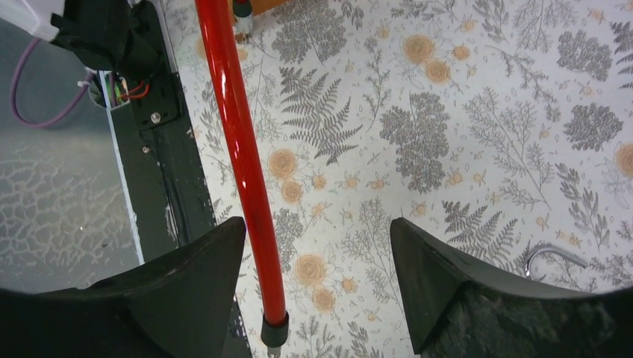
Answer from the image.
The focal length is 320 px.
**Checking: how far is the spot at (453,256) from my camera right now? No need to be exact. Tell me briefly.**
Along the camera's viewing axis, the spot at (453,256) is 10 cm out.

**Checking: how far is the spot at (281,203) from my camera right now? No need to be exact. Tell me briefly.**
Along the camera's viewing axis, the spot at (281,203) is 44 cm out.

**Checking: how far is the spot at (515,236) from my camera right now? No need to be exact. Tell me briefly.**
Along the camera's viewing axis, the spot at (515,236) is 39 cm out.

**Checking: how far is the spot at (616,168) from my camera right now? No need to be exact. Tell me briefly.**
Along the camera's viewing axis, the spot at (616,168) is 38 cm out.

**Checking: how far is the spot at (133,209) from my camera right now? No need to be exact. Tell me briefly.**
Along the camera's viewing axis, the spot at (133,209) is 47 cm out.

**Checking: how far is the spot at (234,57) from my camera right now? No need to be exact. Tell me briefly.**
Along the camera's viewing axis, the spot at (234,57) is 13 cm out.

